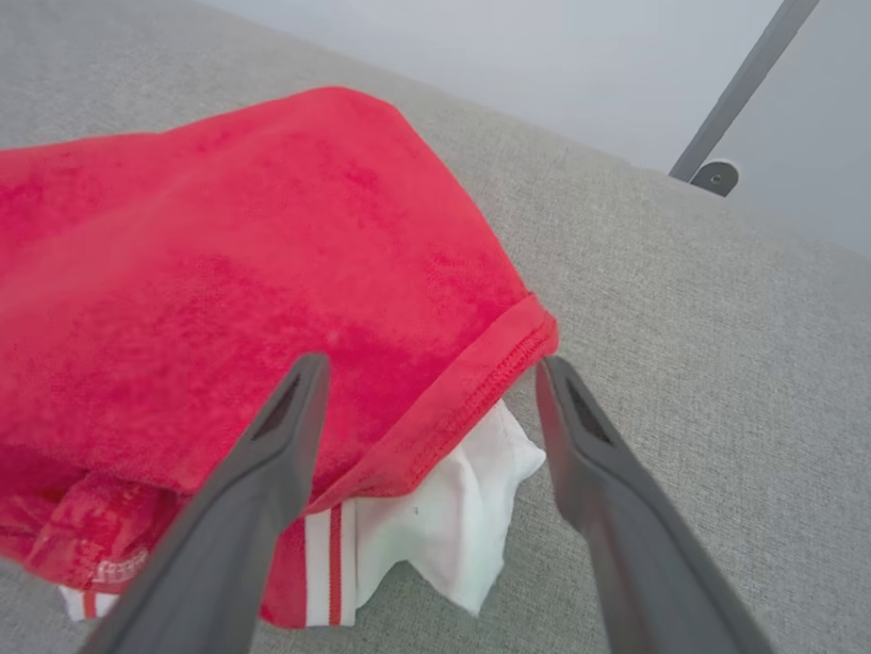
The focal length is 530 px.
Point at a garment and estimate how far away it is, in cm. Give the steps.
Pixel: (432, 527)
Endpoints: (306, 616), (515, 492)
Span in pixels = √((515 - 306)² + (616 - 492)²) = 243 px
True span ≈ 7.8 cm
Depth = focal length × true span / span in pixels = 530 × 7.8 / 243 = 17.0 cm
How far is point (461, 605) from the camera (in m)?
0.164
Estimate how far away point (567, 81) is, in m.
0.532
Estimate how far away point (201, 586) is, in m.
0.060
